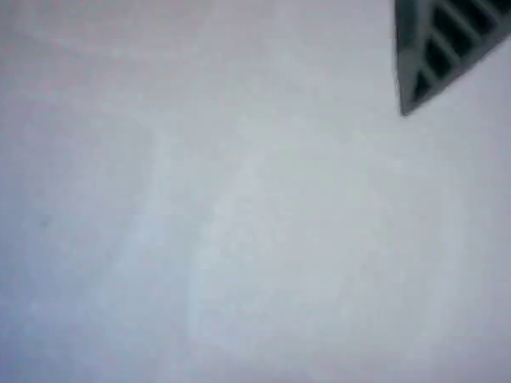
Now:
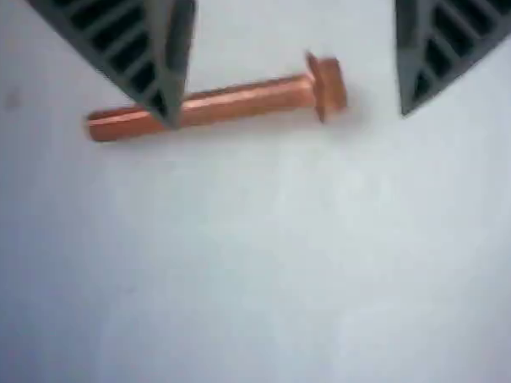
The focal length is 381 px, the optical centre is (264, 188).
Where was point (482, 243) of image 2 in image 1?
out of view
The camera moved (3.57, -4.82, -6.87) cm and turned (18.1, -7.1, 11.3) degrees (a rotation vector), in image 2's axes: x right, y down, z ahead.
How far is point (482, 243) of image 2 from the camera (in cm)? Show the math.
In image 1: out of view, so can't triangulate
Depth by eye ≈ 23.4 cm
